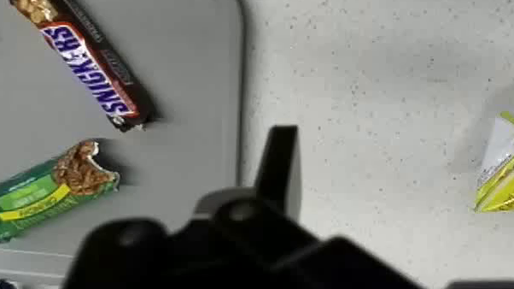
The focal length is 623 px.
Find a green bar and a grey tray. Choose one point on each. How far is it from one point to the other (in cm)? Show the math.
Green bar: at (42, 190), depth ≈ 47.6 cm
Grey tray: at (200, 32), depth ≈ 44.8 cm
Offset in the image plane ≈ 17.4 cm
Depth offset = 47.6 − 44.8 = 2.8 cm
Straight-line distance = √(offset in the image plane² + depth offset²) = √(17.4² + 2.8²) = 17.6 cm
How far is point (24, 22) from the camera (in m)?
0.447
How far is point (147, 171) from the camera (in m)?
0.500
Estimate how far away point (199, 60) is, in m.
0.457
